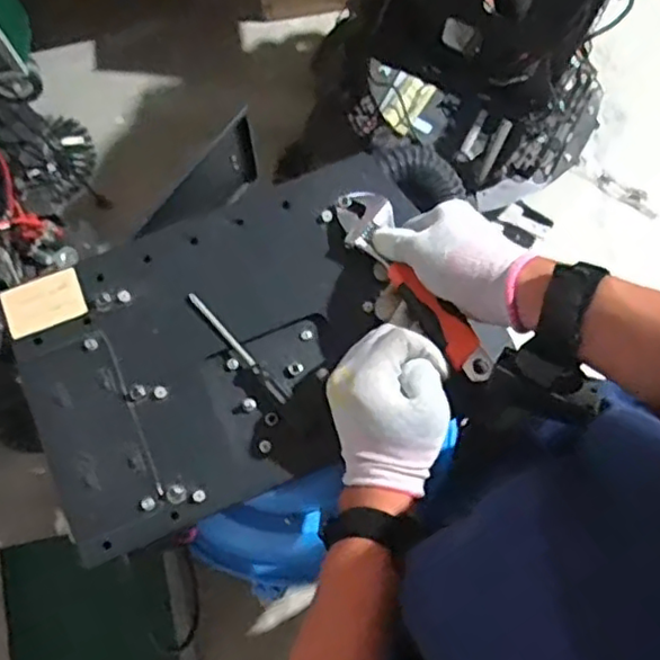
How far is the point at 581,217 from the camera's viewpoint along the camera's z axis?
1628 mm

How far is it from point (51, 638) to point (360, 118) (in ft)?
3.375

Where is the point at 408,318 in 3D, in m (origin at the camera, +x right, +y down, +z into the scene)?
(0.058, -0.009, 0.530)

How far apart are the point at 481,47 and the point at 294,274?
2.226ft

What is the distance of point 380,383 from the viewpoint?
1.540 ft

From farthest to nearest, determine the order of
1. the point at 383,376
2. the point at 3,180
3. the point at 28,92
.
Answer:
the point at 28,92, the point at 3,180, the point at 383,376

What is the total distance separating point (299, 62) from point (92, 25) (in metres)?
0.472

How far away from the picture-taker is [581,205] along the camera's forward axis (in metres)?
1.614

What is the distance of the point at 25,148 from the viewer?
4.389ft

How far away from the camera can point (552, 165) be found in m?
1.387

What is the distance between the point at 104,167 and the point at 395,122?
2.168 feet

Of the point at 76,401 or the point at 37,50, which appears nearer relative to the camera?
the point at 76,401

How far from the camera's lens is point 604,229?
1611mm

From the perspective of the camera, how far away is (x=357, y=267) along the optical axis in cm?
56.9

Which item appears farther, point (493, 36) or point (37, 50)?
point (37, 50)

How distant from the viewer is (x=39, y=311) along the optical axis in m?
0.561

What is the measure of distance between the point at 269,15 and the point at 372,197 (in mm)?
1206

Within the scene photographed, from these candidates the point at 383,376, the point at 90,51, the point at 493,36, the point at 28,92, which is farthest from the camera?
the point at 90,51

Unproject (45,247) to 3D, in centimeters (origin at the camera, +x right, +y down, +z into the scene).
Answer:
(-54.8, -15.9, 138.1)

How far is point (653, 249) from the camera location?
152.7 cm

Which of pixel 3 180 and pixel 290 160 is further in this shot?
pixel 290 160

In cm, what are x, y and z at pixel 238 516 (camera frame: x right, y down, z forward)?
(-7.8, 15.9, 61.2)

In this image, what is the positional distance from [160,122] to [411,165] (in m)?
1.127
